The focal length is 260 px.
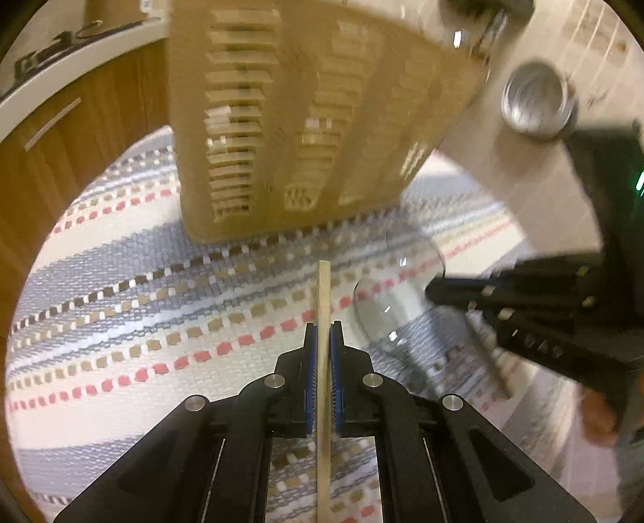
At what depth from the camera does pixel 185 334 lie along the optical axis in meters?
0.11

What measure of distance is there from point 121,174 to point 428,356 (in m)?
0.25

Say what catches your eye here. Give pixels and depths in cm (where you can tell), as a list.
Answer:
- beige slotted utensil basket (300, 117): 9.9 cm
- metal cup (536, 100)
- wooden chopstick (323, 292): 13.3 cm

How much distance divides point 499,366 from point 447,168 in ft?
0.77

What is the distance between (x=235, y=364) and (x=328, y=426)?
2.06 inches

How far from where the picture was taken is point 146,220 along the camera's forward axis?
0.440 feet

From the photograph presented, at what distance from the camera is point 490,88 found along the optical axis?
625mm

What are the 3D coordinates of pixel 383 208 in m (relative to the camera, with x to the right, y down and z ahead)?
(0.049, -0.042, 0.197)

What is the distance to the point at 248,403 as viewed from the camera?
0.06 metres

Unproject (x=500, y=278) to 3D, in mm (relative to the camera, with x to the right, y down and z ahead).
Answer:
(102, 9, 121)

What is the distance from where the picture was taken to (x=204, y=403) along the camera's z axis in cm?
6.1

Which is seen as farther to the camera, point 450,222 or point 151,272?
point 450,222

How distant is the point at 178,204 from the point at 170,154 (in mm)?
61

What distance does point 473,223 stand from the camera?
232 mm

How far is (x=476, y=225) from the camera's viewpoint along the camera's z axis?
23.3 centimetres

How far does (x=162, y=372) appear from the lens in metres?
0.10

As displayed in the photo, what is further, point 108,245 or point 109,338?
point 108,245

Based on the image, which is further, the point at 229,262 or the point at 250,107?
the point at 229,262
